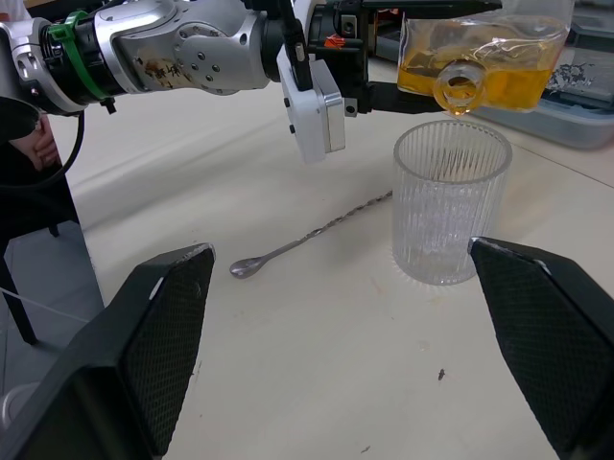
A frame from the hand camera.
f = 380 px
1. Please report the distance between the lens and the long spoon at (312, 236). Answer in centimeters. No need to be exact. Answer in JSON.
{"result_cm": 31}
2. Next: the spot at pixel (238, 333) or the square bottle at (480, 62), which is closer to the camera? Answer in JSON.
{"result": "square bottle at (480, 62)"}
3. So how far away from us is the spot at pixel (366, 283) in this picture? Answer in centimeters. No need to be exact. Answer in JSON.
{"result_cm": 28}
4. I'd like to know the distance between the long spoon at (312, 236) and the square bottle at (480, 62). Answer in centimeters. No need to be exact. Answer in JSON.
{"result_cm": 17}
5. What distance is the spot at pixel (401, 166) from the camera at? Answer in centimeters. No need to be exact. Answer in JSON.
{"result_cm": 22}
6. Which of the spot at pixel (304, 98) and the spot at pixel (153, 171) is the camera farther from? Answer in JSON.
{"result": "spot at pixel (153, 171)"}
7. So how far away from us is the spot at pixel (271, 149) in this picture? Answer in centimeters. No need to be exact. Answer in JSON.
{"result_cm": 41}
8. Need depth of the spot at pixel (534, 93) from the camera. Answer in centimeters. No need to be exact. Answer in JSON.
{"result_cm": 22}
